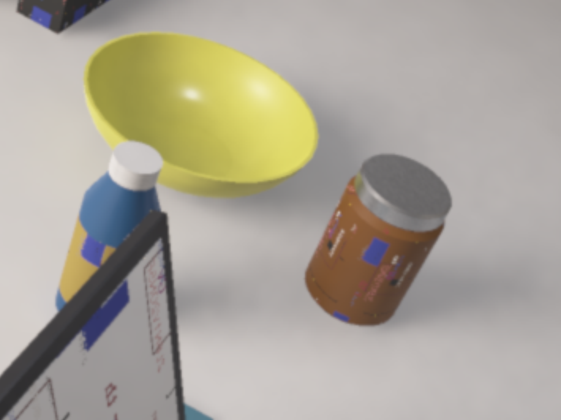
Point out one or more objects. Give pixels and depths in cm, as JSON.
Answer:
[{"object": "bowl", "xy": [199, 112], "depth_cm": 91.8}]

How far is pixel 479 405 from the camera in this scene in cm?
76.9

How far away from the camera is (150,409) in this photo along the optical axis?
49.3cm

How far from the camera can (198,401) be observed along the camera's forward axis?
2.239 ft

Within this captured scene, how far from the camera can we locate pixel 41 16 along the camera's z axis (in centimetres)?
94.6

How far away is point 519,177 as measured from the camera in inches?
40.35

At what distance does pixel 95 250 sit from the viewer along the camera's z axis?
0.65 metres

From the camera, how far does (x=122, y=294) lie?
0.45 m
